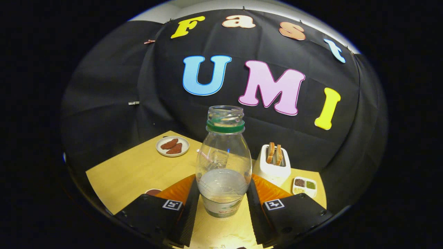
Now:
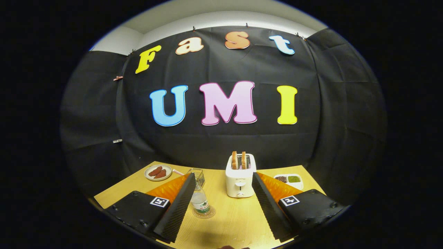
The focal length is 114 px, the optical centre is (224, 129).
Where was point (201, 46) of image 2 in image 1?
[253, 25]
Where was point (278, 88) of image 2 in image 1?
[325, 89]
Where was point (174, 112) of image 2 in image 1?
[209, 81]
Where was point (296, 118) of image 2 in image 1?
[330, 125]
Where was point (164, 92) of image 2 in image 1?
[202, 59]
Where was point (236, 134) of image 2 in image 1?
[270, 122]
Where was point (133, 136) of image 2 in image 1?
[152, 99]
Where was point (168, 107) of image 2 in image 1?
[202, 75]
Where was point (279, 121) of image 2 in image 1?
[315, 122]
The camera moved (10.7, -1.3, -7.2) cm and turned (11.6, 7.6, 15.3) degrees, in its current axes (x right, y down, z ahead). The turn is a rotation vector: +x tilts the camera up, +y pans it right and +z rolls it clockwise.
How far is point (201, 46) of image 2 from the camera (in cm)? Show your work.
In image 1: (253, 25)
Lens distortion: too large to triangulate
Depth ≈ 62.2 cm
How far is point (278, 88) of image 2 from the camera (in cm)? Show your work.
In image 1: (325, 89)
Lens distortion: too large to triangulate
Depth ≈ 63.3 cm
